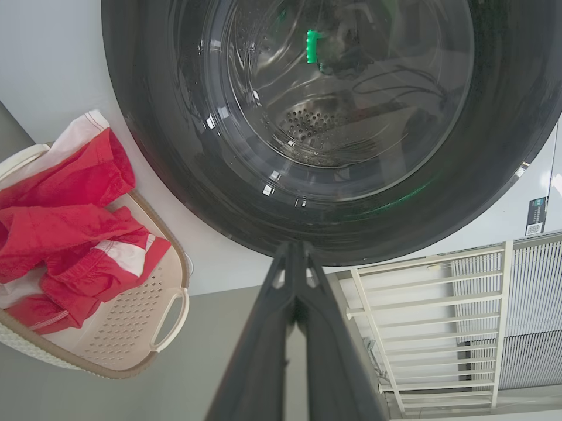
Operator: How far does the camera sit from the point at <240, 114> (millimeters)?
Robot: The depth is 393 millimeters.
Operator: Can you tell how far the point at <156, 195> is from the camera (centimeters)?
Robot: The point at <156, 195> sits about 45.8 centimeters away.
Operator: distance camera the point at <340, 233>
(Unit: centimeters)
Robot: Close to 42.8 centimeters.
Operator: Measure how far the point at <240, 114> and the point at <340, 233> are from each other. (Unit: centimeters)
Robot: 22.2 centimeters or so.
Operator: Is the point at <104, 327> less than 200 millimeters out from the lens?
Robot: Nope
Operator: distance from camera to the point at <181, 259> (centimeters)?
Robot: The depth is 50.2 centimeters.
